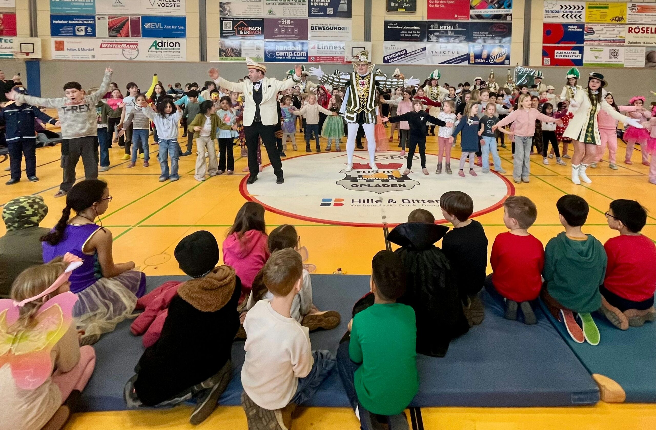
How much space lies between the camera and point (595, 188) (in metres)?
7.38

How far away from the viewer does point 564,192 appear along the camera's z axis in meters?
7.12

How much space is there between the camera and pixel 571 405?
2.49 m

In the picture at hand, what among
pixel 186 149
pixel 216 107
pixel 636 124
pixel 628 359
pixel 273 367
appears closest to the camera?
pixel 273 367

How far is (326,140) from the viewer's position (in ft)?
44.3

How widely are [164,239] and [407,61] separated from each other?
16556 mm

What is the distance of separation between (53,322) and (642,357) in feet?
11.0

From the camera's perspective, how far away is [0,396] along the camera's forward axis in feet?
6.42

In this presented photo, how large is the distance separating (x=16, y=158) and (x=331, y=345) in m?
7.38

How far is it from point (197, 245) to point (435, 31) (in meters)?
19.0

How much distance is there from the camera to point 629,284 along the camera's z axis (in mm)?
3080

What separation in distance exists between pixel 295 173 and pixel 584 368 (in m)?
6.43

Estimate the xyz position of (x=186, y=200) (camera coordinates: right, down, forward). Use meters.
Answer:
(-2.17, -0.22, 6.71)

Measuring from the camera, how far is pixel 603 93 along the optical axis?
8672mm

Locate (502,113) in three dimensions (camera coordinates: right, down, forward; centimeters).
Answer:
(452, -263, 1138)

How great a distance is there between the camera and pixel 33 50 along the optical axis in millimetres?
18875

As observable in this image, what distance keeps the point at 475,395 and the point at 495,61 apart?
63.2ft

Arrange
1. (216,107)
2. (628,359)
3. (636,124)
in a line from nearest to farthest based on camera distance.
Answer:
(628,359) < (636,124) < (216,107)

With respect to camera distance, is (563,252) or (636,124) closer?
(563,252)

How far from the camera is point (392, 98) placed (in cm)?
1330

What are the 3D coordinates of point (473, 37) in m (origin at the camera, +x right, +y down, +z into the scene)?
(6.25, -7.62, 18.77)

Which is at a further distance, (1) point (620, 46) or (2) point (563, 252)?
(1) point (620, 46)

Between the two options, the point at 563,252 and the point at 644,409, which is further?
the point at 563,252
